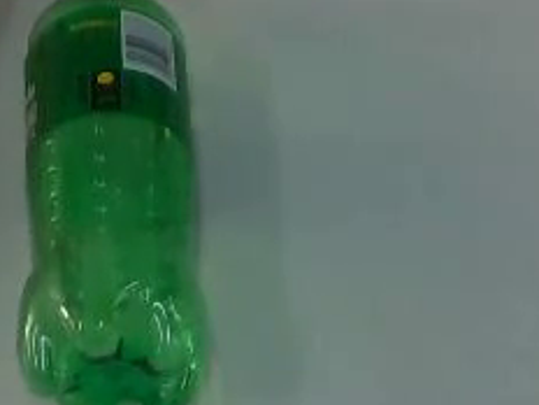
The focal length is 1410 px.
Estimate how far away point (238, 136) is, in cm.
56.6
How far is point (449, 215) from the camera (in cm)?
53.2
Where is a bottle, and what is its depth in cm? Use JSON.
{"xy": [112, 334], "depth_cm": 46.4}
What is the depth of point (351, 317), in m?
0.502
